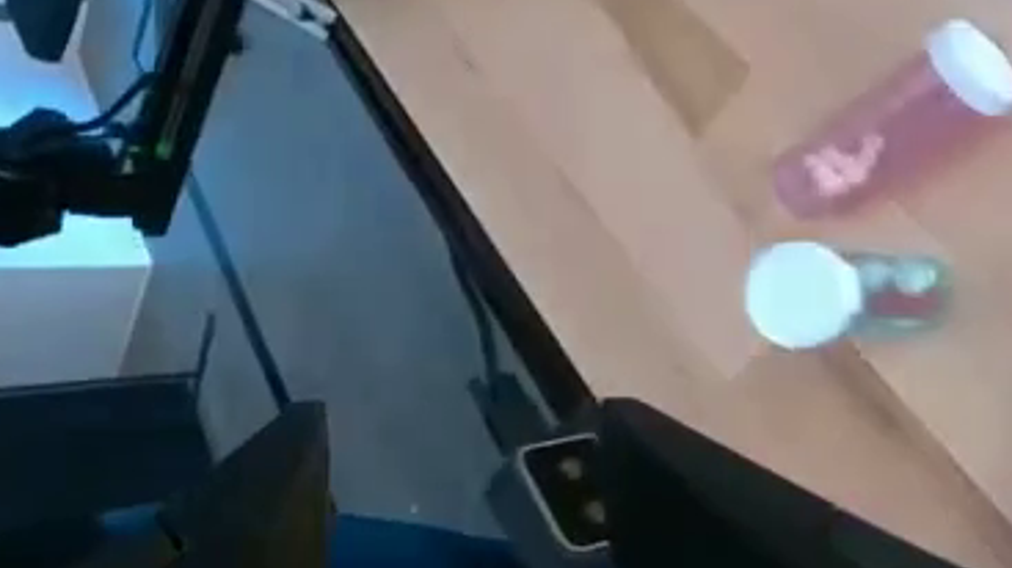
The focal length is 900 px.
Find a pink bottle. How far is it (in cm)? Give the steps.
Position in the image: (941, 100)
Edges: (865, 94), (926, 169)
Size in pixels = sqrt((926 - 865)^2 + (169 - 94)^2) = 97 px
Real size: about 2.7 cm
Depth = focal length * real size / size in pixels = 900 * 2.7 / 97 = 25.1 cm
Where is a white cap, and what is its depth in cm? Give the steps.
Position in the image: (801, 290)
Edges: (803, 244), (803, 348)
Size in pixels = 348 - 244 = 104 px
Real size: about 2.6 cm
Depth = focal length * real size / size in pixels = 900 * 2.6 / 104 = 22.5 cm
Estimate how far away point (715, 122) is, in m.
0.307
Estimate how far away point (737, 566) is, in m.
0.072
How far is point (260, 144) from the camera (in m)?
2.341
